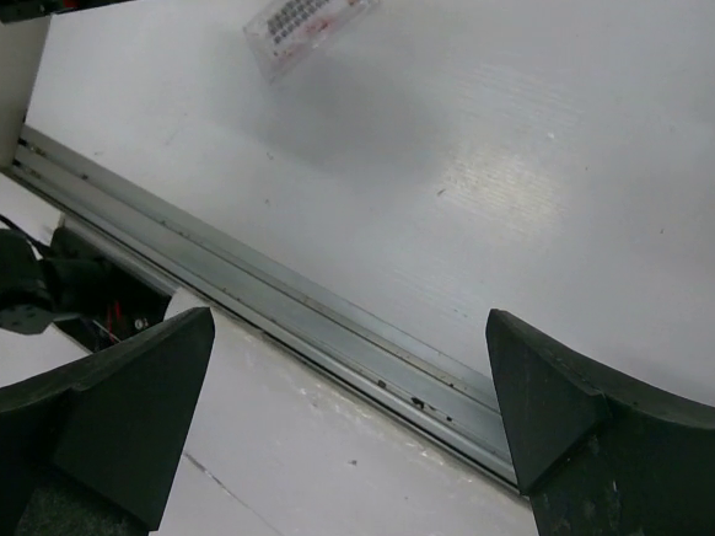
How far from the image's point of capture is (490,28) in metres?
0.340

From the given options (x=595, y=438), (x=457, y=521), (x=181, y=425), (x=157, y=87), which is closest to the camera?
(x=595, y=438)

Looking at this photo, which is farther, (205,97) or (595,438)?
(205,97)

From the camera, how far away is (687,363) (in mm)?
287

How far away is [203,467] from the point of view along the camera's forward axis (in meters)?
0.468

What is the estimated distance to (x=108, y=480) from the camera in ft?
0.305

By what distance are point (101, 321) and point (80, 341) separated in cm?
6.9

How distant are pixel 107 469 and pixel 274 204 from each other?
0.351m

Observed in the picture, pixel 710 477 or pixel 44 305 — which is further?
pixel 44 305

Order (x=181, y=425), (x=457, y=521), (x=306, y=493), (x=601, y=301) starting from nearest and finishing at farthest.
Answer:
1. (x=181, y=425)
2. (x=601, y=301)
3. (x=457, y=521)
4. (x=306, y=493)

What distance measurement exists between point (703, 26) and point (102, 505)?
37.3cm

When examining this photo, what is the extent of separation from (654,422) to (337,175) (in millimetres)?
353

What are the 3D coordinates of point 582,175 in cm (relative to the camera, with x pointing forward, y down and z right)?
(31.3, -6.1, 14.9)

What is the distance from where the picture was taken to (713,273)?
0.281 metres

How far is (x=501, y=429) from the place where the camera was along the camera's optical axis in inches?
13.54

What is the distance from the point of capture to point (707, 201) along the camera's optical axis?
282mm

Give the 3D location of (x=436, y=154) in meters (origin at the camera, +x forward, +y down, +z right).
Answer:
(0.360, -0.085, 0.060)

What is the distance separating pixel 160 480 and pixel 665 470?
105 mm

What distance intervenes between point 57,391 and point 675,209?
0.326 m

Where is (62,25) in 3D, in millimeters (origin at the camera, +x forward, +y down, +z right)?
(579, -294, -358)

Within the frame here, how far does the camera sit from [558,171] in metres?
0.320

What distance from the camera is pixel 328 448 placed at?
1.308 feet

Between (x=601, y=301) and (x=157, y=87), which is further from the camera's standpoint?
(x=157, y=87)
